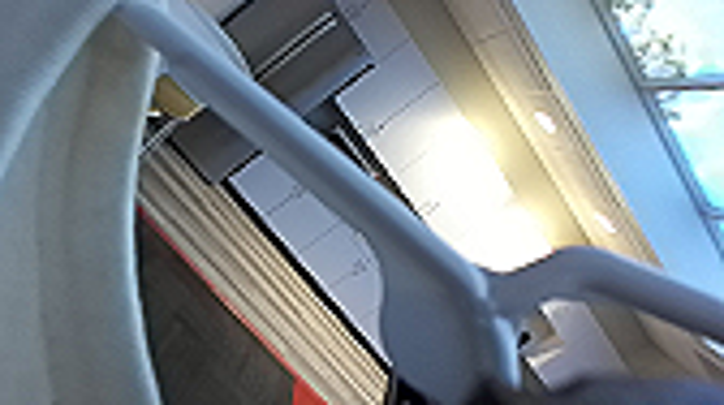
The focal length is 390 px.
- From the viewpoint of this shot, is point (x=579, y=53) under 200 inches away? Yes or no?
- yes
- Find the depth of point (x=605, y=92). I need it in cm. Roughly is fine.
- 304 centimeters
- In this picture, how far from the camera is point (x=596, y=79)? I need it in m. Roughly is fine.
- 3.01 meters
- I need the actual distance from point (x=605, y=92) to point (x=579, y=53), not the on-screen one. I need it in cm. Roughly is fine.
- 38 centimeters
